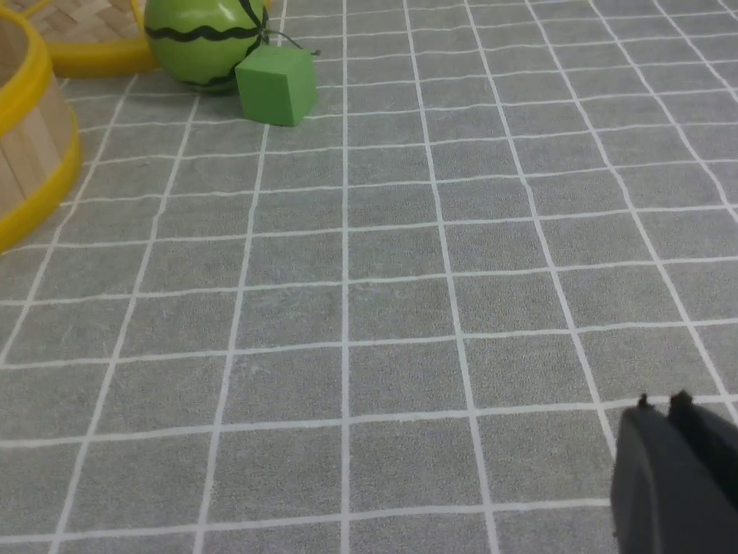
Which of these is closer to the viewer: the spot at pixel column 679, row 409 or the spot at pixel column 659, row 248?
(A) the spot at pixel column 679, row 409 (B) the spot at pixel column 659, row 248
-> (A) the spot at pixel column 679, row 409
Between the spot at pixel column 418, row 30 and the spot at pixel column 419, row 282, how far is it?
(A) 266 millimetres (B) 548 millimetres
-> (A) 266 millimetres
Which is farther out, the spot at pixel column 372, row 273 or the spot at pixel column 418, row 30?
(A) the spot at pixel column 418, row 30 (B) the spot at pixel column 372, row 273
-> (A) the spot at pixel column 418, row 30
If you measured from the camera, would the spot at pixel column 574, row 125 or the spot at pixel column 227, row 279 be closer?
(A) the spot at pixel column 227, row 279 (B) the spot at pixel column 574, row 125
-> (A) the spot at pixel column 227, row 279
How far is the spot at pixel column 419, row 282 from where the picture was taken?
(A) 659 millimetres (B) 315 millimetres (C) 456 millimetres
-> (B) 315 millimetres
